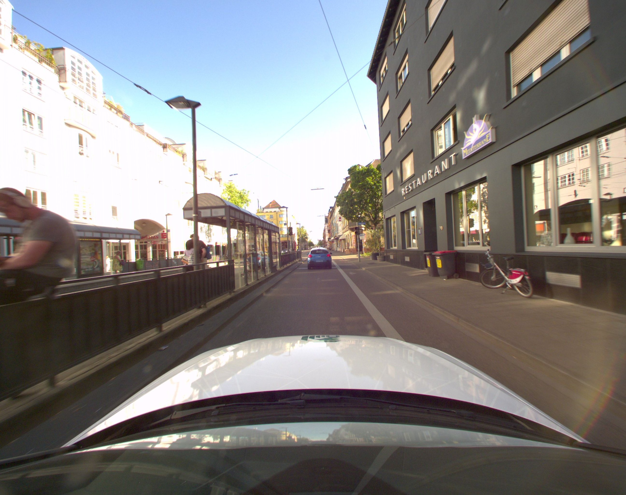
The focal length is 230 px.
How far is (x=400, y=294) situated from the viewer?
7.19 m

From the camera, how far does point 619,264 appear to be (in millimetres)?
4124

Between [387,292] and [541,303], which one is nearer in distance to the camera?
[541,303]

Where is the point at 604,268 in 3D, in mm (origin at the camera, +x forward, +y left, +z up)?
(4343, -5333, -409)

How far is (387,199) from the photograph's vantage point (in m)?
17.6

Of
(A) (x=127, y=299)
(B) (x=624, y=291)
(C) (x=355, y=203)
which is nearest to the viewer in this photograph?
(A) (x=127, y=299)

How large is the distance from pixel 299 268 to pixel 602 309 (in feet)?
46.3

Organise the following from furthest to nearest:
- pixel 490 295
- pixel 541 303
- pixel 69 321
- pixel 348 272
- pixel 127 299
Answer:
1. pixel 348 272
2. pixel 490 295
3. pixel 541 303
4. pixel 127 299
5. pixel 69 321

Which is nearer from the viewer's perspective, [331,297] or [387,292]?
[331,297]

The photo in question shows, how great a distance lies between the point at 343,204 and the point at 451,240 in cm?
2011

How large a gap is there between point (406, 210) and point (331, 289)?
349 inches

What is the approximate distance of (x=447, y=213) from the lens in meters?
9.67

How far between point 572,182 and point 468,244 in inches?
194

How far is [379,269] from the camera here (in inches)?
521

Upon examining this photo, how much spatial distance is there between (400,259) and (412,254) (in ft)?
7.36

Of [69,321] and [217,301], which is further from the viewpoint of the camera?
[217,301]

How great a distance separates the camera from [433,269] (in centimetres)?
962

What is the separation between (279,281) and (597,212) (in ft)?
31.5

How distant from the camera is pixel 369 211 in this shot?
32.7m

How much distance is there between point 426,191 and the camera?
1127cm

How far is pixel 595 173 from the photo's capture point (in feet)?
15.4

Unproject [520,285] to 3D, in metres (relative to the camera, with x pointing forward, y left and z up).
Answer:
(5.68, -4.92, -0.93)

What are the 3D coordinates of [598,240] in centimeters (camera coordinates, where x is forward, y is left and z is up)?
(468, -562, 11)
